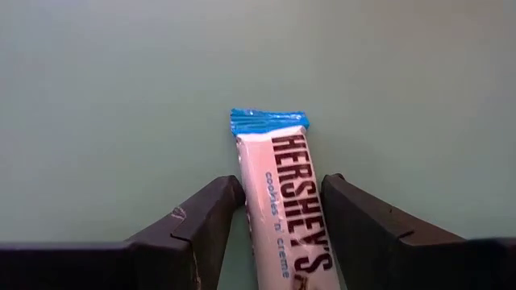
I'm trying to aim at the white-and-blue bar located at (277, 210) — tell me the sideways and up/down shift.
The offset is 0.3 centimeters left and 0.3 centimeters down.
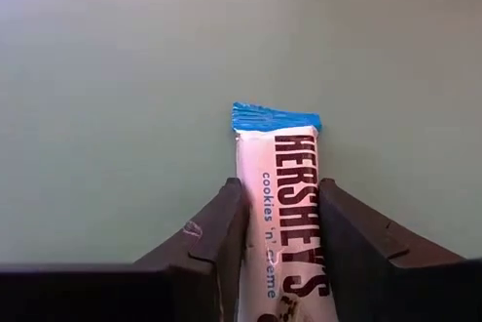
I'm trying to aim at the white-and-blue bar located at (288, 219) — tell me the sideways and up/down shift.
The offset is 0.1 centimeters right and 0.5 centimeters down.
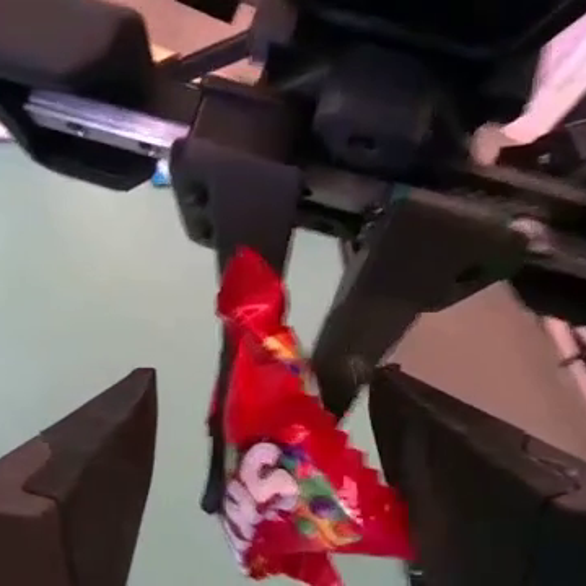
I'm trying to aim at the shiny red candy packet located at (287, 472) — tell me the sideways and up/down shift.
The offset is 0.2 centimeters right and 0.5 centimeters down.
